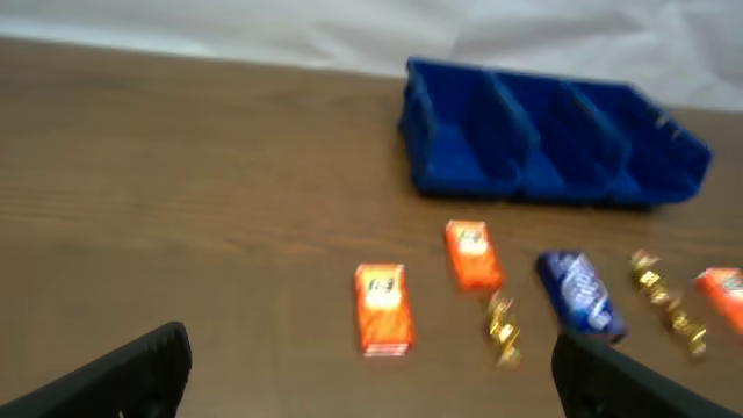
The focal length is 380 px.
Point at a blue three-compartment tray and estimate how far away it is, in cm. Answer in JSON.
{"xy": [517, 135], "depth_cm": 36.7}
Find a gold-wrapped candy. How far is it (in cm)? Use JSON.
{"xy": [685, 326], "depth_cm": 31.8}
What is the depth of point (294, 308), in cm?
28.1
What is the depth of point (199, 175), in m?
0.37
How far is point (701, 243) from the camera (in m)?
0.40
